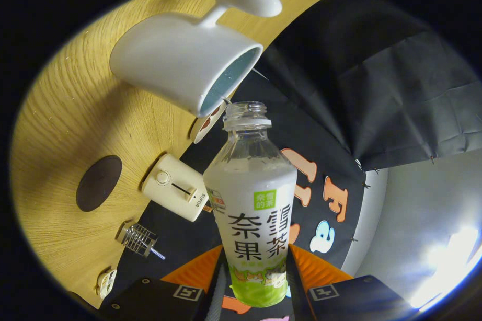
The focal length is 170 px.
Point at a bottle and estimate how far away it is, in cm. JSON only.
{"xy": [250, 175], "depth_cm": 8.2}
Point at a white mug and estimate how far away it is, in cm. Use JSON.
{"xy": [182, 56], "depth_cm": 6.0}
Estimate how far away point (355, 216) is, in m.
1.229
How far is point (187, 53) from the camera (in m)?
0.059
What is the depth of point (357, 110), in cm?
95.2
